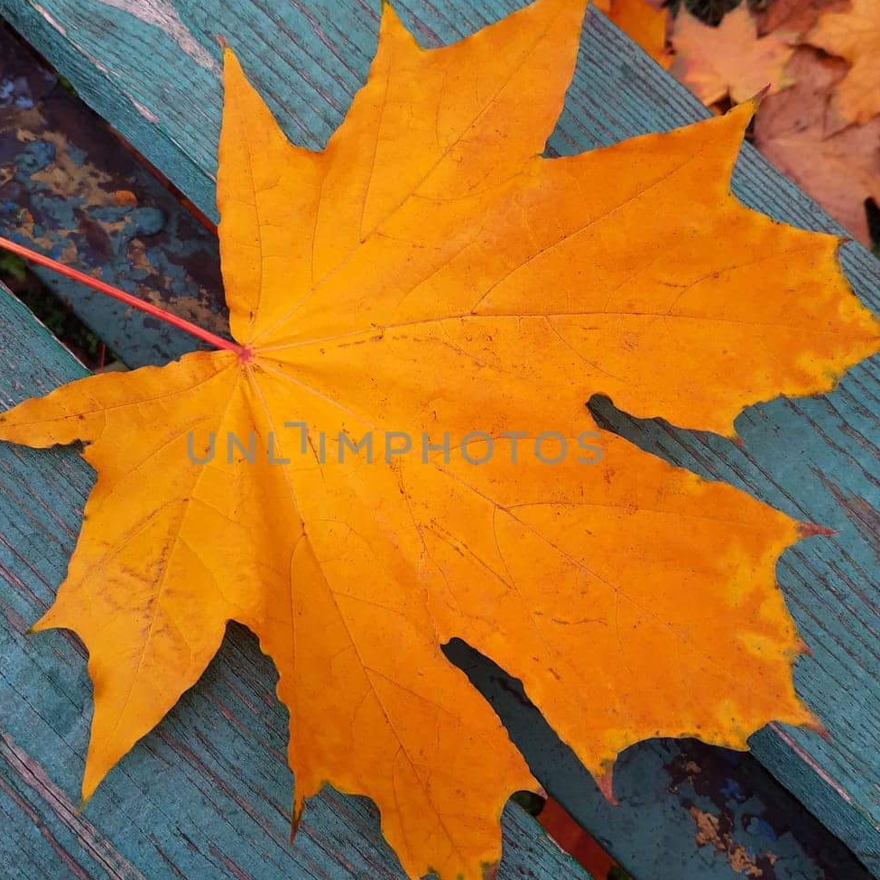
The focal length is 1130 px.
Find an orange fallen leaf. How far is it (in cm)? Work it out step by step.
Pixel: (464, 358)
Endpoints: (88, 792), (738, 113)
Apparent span = √((738 - 88)² + (792 - 113)²) = 940 px
Physical span ≈ 17.5 cm
Depth = focal length × physical span / apparent span = 1130 × 17.5 / 940 = 21.0 cm
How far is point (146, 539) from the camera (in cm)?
21.4
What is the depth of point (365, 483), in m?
0.215
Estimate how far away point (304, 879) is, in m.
0.232
